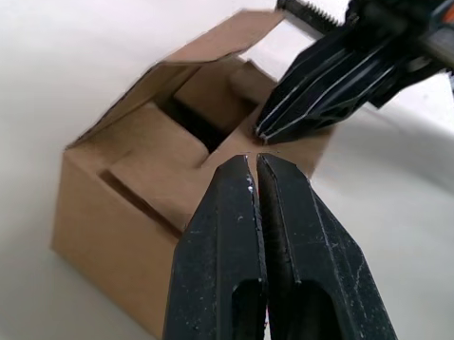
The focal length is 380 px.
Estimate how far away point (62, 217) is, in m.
0.129
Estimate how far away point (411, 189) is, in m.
0.262
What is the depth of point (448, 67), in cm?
14.9
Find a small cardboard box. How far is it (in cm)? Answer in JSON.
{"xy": [137, 175], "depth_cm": 11.4}
